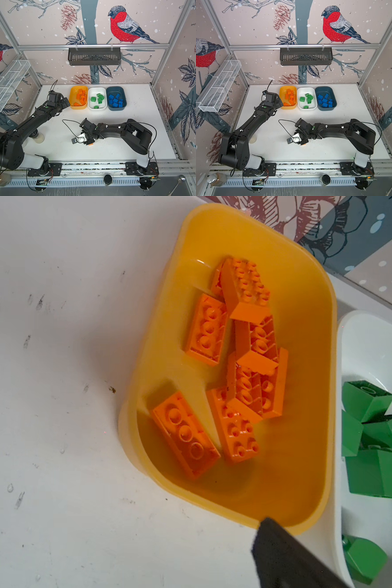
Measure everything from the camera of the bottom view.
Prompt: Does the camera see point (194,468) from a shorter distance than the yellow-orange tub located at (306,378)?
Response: Yes

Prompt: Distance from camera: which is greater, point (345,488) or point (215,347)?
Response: Point (345,488)

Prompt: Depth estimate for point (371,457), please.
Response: Approx. 0.348 meters

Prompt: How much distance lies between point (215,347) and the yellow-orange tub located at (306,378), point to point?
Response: Approx. 0.082 meters

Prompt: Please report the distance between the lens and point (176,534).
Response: Approx. 0.262 meters

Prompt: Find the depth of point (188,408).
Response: Approx. 0.273 meters

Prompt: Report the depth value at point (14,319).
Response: Approx. 0.221 meters

